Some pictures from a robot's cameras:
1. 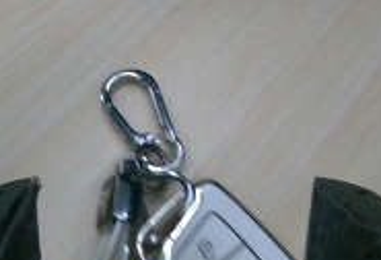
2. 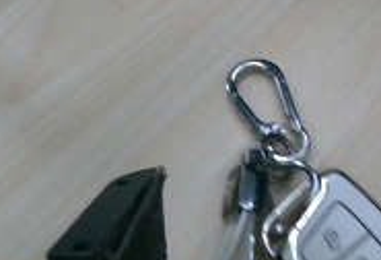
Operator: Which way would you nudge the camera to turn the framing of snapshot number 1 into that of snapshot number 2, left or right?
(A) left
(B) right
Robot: (A)
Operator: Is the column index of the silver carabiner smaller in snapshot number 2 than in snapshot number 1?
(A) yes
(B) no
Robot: (B)
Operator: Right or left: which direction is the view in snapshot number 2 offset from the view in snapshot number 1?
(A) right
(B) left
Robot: (B)
